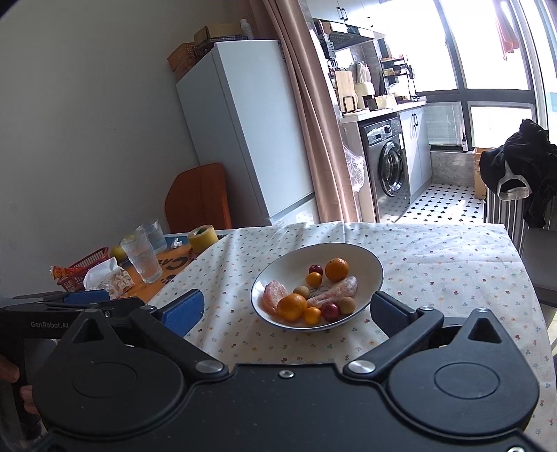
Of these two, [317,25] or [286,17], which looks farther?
[317,25]

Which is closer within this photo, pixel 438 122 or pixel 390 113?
pixel 390 113

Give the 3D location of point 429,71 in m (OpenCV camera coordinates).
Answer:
(1.499, -1.660, 2.032)

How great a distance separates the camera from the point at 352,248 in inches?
17.45

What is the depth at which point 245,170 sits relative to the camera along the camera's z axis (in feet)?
3.831

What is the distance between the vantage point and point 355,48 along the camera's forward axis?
2.288m

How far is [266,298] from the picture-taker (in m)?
0.381

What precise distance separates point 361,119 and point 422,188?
126.2 cm

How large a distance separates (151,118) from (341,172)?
3.729 feet

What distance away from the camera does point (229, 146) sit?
1.170 meters

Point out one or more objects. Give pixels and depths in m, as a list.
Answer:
- yellow tape roll (202, 237): 0.679 m
- red basket (79, 269): 0.615 m
- white bowl (288, 264): 0.467 m

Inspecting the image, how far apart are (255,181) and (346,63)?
6.705ft

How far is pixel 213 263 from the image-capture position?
1.973 ft

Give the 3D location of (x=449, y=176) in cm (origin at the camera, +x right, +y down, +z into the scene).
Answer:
(176.8, -58.3, 235.9)

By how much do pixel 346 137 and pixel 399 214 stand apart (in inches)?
33.23

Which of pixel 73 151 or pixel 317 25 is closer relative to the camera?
pixel 73 151

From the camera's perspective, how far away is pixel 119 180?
1.191 meters

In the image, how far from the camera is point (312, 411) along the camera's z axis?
0.043 meters
